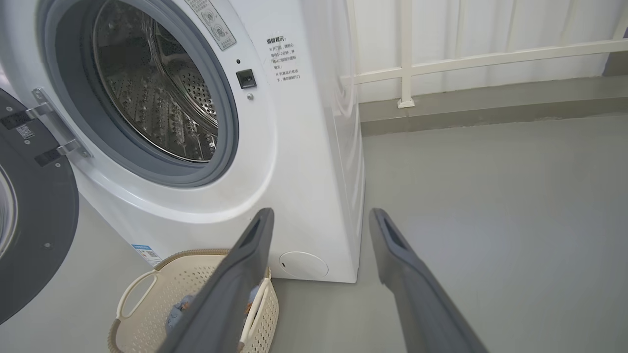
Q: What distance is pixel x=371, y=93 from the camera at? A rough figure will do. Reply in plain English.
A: Somewhere near 109 cm.
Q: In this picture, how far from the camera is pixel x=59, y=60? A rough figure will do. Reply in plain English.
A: 35 cm, roughly.
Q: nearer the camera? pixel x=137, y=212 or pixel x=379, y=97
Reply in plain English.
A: Pixel x=137, y=212.
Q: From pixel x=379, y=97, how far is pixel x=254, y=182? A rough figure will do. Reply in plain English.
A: roughly 87 cm
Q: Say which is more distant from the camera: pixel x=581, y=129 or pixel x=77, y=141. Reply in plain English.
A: Probably pixel x=581, y=129.
